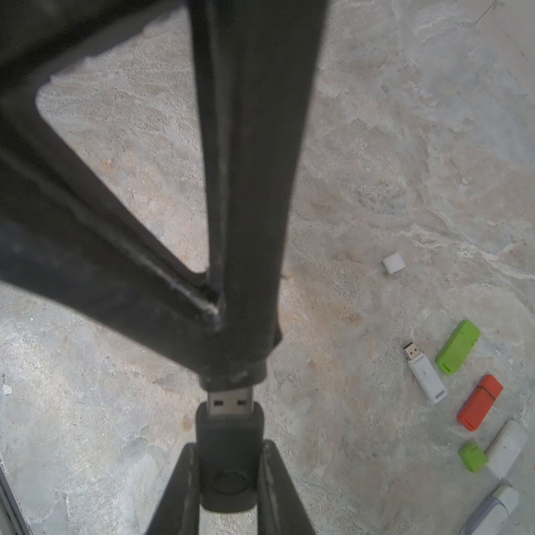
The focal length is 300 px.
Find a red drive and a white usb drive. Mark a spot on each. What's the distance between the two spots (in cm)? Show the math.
Red drive: pixel (487, 391), depth: about 29.4 cm
White usb drive: pixel (419, 363), depth: about 29.1 cm
Difference across the image: about 7.4 cm
Depth difference = 29.4 - 29.1 = 0.3 cm
Distance = sqrt(difference across the image^2 + depth difference^2) = sqrt(7.4^2 + 0.3^2) = 7.4 cm
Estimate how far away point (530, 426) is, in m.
0.301
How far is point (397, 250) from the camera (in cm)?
32.3
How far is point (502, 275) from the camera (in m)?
0.333
